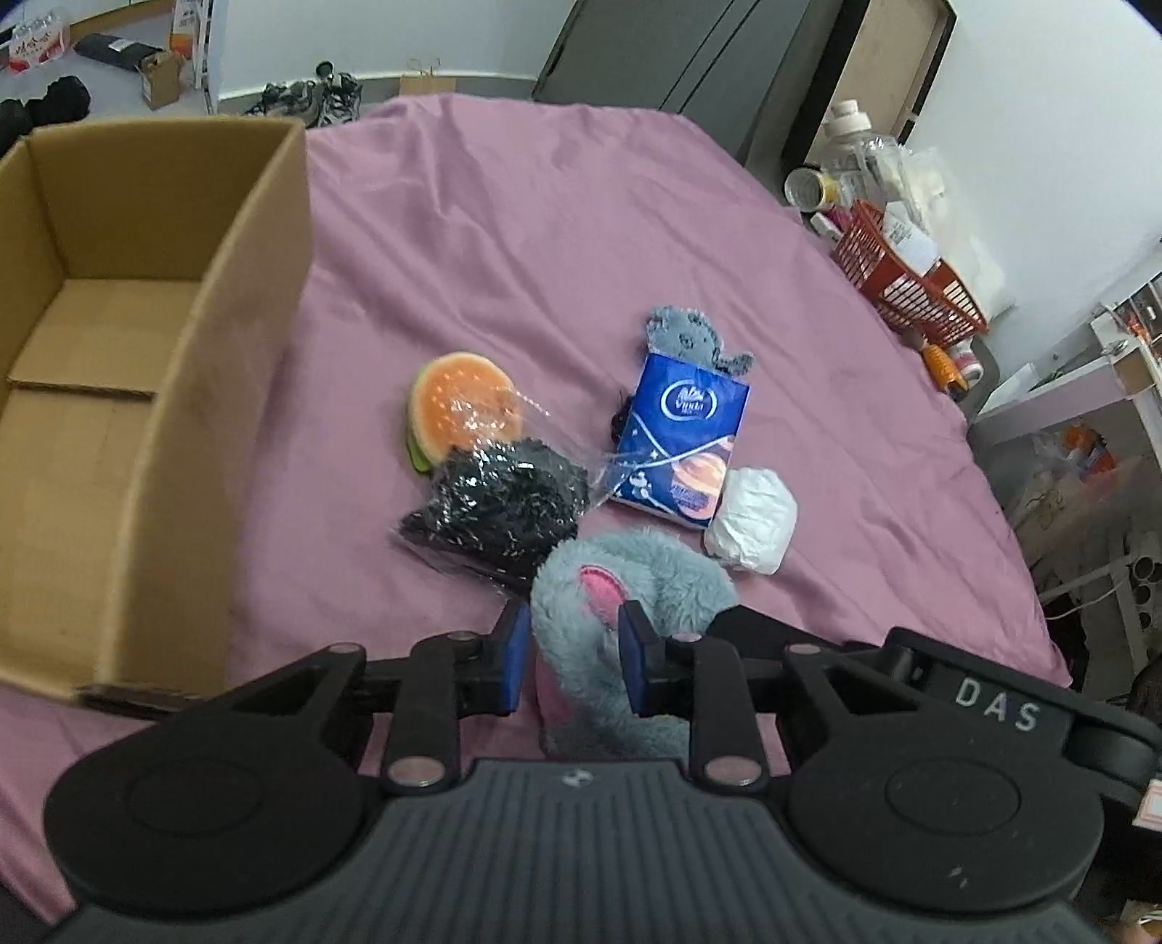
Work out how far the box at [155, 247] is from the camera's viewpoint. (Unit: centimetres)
17.6 centimetres.
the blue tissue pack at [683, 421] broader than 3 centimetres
Yes.
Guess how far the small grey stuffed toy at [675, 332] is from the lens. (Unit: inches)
12.1 inches.
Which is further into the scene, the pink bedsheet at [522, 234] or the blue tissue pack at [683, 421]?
The pink bedsheet.
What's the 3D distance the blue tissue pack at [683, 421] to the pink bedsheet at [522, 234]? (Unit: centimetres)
16.5 centimetres.
